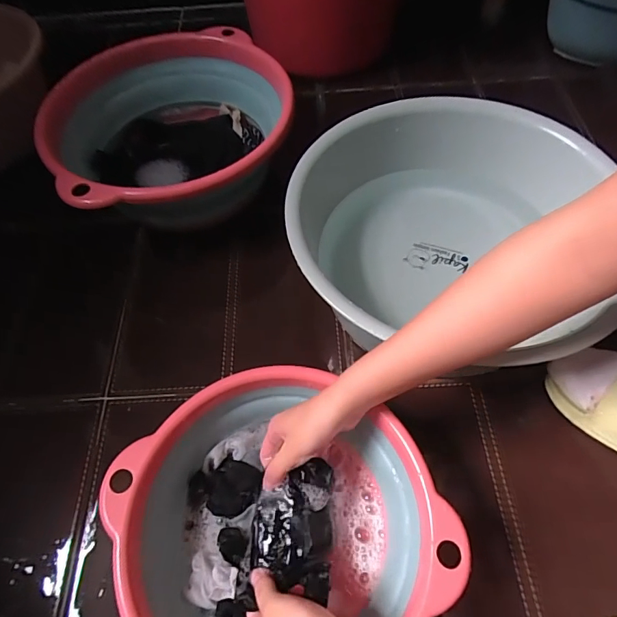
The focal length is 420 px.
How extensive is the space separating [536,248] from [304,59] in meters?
0.945

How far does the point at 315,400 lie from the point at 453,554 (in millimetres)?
164

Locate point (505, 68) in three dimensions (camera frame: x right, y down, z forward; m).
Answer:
(0.405, -0.492, 0.870)

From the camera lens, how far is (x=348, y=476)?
1.495 ft

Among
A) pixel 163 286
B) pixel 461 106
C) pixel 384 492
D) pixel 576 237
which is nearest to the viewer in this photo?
pixel 576 237

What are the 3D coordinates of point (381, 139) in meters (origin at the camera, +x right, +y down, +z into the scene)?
(0.100, -0.233, 0.585)

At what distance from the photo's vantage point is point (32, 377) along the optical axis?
2.483 ft

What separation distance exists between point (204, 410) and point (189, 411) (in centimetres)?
1.5

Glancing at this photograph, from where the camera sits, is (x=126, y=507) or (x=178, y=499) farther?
(x=178, y=499)

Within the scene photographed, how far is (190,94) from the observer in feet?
2.455

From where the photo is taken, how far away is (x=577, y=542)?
0.475m

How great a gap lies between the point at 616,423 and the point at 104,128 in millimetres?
900

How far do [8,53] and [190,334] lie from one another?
0.632 metres

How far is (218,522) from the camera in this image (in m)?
0.420

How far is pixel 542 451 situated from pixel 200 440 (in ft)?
1.350

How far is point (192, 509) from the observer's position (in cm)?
42.7

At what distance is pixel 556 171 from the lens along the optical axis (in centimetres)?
56.1

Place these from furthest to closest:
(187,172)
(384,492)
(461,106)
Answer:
(187,172) > (461,106) > (384,492)

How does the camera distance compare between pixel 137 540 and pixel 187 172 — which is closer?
pixel 137 540

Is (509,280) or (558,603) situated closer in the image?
(509,280)

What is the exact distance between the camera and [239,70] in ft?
2.300

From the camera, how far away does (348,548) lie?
1.382 feet

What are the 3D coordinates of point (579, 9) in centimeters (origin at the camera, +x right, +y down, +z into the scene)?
(49.8, -54.8, 77.8)
